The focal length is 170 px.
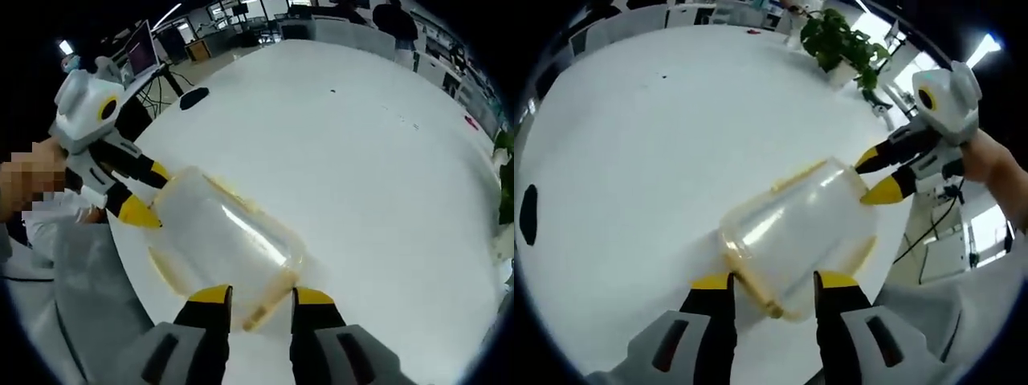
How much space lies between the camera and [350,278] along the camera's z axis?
6.43 inches

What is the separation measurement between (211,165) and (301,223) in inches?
7.16

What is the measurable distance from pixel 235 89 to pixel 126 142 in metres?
0.357

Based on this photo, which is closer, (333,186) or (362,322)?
(362,322)

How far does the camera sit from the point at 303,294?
10.1 cm

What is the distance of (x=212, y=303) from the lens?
8.0cm

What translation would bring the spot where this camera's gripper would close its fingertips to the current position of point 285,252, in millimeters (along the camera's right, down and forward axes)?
(23, 2, 69)

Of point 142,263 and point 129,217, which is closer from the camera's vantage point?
point 129,217

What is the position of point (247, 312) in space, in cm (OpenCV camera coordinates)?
(-1.4, 13.2, 17.7)

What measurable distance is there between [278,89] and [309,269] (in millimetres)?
387

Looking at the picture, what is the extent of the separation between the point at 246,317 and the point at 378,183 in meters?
0.254

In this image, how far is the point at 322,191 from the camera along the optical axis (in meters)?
0.215

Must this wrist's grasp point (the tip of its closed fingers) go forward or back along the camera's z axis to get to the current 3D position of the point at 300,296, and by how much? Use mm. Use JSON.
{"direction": "back", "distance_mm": 31}

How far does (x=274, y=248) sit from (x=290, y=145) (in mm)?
166

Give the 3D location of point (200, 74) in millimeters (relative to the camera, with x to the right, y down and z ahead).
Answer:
(-1150, -2596, 2486)

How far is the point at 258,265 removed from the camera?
0.199m

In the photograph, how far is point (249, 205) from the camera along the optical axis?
23.3 cm

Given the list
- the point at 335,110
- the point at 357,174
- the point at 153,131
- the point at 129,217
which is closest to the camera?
the point at 129,217

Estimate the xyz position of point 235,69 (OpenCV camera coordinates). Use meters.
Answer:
(-0.086, -0.506, 0.476)

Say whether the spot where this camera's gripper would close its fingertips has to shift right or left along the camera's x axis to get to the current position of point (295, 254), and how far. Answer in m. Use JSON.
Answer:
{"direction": "right", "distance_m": 0.034}

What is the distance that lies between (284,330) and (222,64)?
12.617 ft

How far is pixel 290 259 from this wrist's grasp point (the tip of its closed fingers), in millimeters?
70

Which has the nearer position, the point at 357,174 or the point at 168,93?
the point at 357,174

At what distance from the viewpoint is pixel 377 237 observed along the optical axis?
0.172 m

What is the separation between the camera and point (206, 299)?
84mm

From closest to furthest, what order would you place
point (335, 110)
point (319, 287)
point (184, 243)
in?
point (319, 287), point (184, 243), point (335, 110)

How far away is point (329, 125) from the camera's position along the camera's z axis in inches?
10.17
